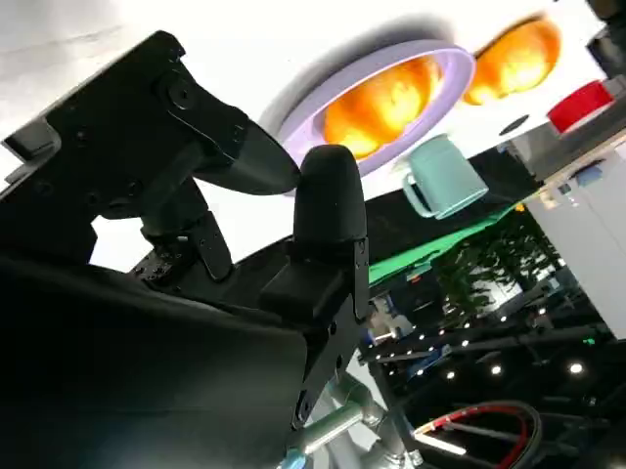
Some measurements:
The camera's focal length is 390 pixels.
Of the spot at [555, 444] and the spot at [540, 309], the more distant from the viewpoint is the spot at [540, 309].
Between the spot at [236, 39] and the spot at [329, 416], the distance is 1.30 m.
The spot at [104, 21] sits 0.15 m from the camera.
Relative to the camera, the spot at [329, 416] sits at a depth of 1.29 m.
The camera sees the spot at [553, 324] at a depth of 4.23 m.
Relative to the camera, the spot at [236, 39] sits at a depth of 0.20 m.
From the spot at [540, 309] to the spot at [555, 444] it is 1.48 m.
